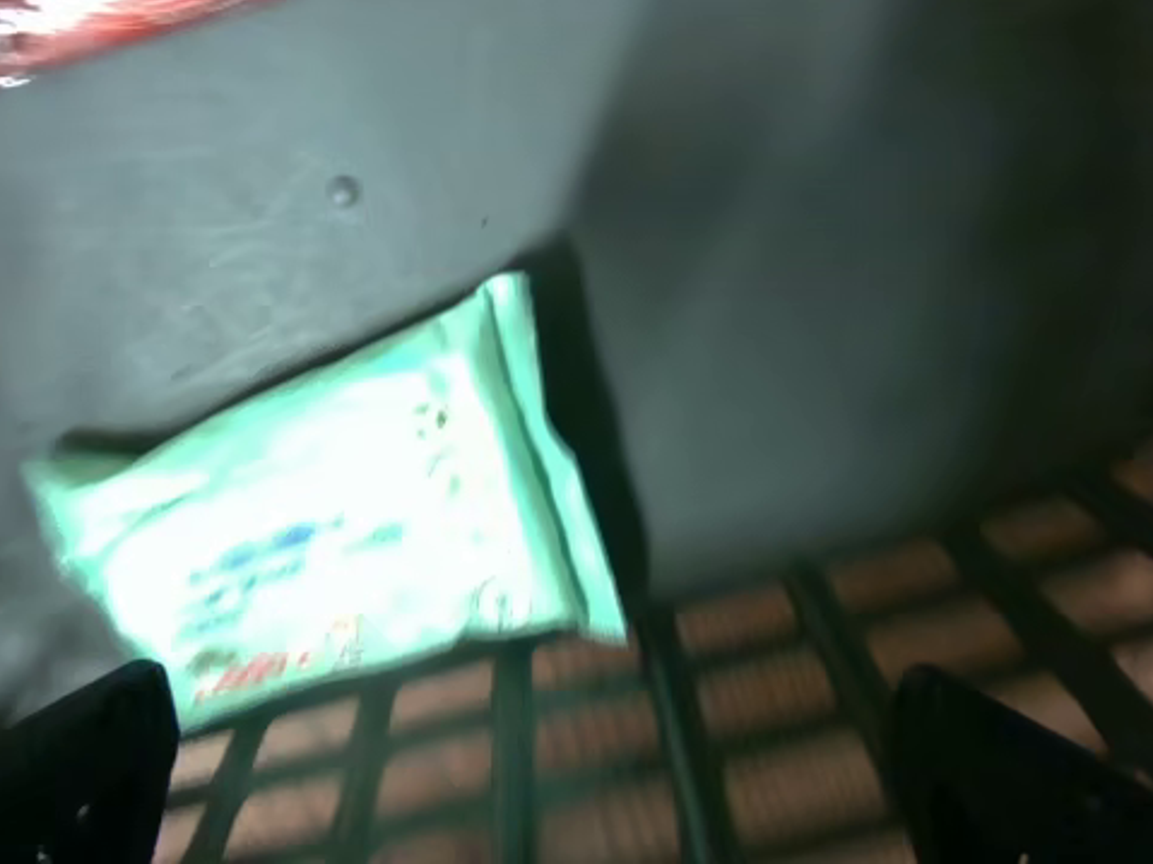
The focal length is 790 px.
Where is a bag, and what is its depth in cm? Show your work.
Position in the image: (355, 528)
Edge pixels: (93, 595), (571, 455)
Apparent size = sqrt((571 - 93)^2 + (595 - 455)^2) = 498 px
Actual size ≈ 11.7 cm
Depth = focal length * actual size / apparent size = 790 * 11.7 / 498 = 18.6 cm
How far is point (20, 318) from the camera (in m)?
0.181
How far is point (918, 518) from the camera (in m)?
0.188
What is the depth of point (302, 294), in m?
0.176
